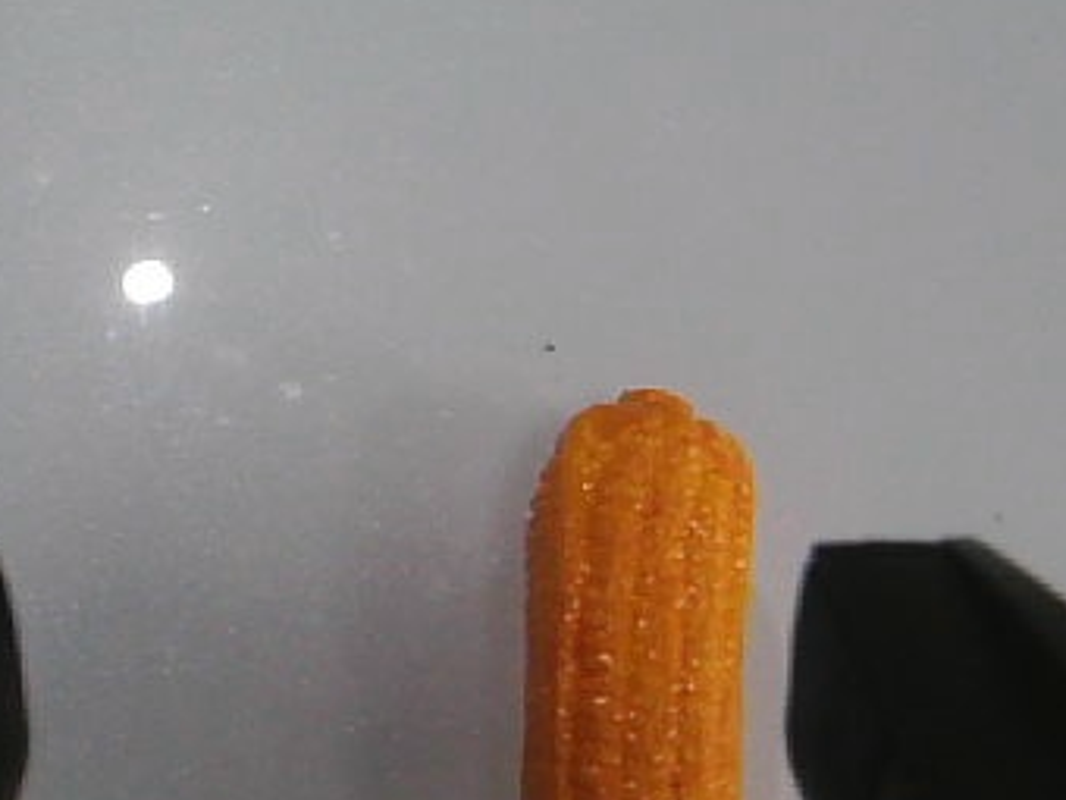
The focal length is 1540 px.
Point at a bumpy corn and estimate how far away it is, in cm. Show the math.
Position in the image: (641, 541)
Edge pixels: (528, 709), (741, 717)
Apparent size = √((741 − 528)² + (717 − 709)²) = 213 px
True size ≈ 4.0 cm
Depth = focal length × true size / apparent size = 1540 × 4.0 / 213 = 28.9 cm
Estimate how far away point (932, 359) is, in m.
0.380
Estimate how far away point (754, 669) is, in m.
0.339
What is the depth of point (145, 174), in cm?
41.2
